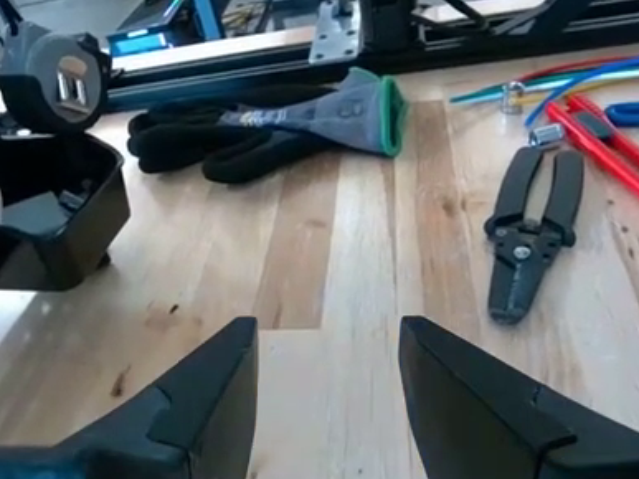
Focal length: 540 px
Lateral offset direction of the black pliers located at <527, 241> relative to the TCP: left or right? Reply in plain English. The lateral correction needed for the black pliers located at <527, 241> is to the right.
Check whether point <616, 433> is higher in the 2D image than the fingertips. No.
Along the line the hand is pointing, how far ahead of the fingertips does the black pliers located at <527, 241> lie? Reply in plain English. Counting only the direction the gripper points, the black pliers located at <527, 241> is ahead of the jaw tips by 20.1 cm.
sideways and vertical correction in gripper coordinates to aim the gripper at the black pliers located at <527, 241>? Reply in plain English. To line the gripper up with the black pliers located at <527, 241> in its own frame, it should move 13.1 cm right and 4.8 cm down.
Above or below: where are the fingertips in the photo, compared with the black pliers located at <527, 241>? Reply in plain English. In the photo, the fingertips are below the black pliers located at <527, 241>.
